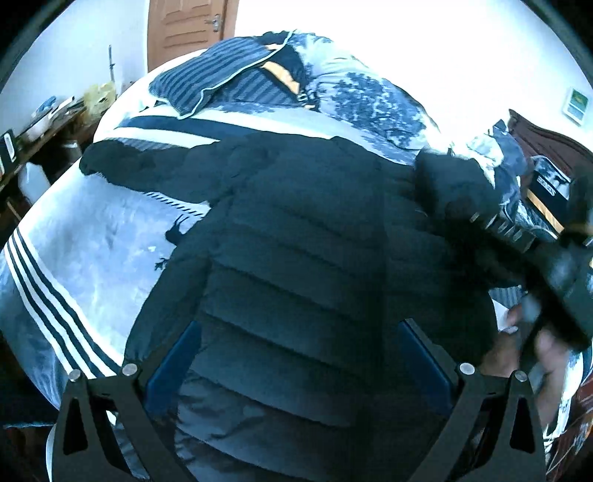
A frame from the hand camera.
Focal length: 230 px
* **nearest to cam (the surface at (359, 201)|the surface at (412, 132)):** The surface at (359, 201).
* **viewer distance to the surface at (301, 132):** 568 mm.
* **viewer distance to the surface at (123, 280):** 246 mm.
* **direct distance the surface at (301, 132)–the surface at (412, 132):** 358 mm.
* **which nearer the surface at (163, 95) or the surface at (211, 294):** The surface at (211, 294).
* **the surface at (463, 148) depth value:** 555 mm.
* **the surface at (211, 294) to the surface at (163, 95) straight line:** 798 mm.
